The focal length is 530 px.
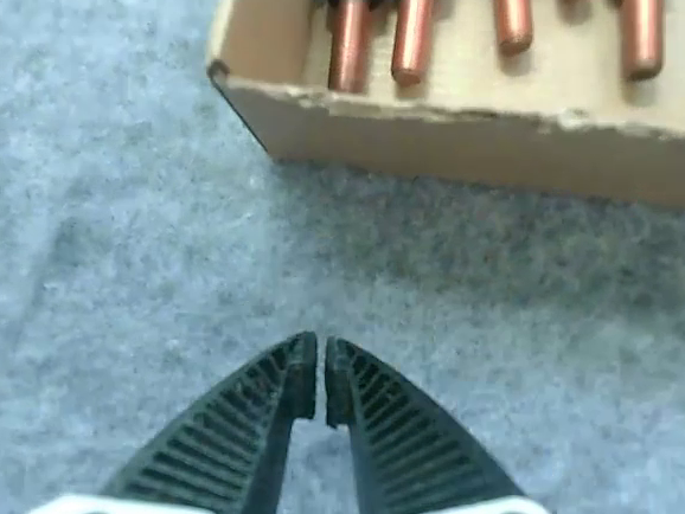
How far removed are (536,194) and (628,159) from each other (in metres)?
0.04

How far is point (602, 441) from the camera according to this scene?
0.13 metres

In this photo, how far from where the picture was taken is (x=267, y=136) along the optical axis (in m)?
0.13

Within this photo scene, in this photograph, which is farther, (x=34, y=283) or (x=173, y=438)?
(x=34, y=283)

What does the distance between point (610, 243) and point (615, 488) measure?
6.0cm

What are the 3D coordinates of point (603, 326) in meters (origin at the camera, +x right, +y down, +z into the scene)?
(0.066, 0.018, 0.135)

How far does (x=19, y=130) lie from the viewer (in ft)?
0.54

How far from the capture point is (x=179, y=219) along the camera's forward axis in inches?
6.00

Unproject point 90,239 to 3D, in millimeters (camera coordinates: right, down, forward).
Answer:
(-71, -5, 154)

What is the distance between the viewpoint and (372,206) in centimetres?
14.7

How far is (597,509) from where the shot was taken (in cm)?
12.8

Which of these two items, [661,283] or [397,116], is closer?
[397,116]

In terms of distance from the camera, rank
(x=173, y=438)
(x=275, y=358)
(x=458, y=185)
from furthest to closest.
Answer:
(x=458, y=185), (x=275, y=358), (x=173, y=438)

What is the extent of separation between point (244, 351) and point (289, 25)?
0.283 ft

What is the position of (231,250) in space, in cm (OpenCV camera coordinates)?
(-3.1, -0.2, 14.9)

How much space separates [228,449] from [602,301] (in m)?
0.10

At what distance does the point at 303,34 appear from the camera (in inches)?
5.93

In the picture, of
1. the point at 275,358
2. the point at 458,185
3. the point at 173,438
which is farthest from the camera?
the point at 458,185

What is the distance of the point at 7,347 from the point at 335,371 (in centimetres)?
9.8

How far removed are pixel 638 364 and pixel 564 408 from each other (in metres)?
0.02

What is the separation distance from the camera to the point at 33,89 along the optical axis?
16.6 cm

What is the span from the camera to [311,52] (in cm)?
15.6
